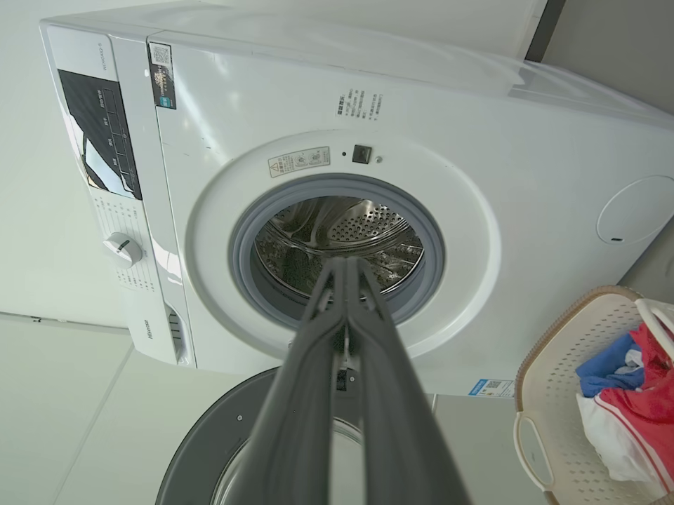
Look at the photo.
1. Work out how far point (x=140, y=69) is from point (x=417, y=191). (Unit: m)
0.351 m
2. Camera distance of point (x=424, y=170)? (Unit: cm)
44.2 cm
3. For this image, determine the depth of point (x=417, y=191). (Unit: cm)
46.5 cm
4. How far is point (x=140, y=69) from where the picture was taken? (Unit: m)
0.360 m
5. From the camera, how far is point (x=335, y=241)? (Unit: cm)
98.3 cm
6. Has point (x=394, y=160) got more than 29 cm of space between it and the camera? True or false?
True
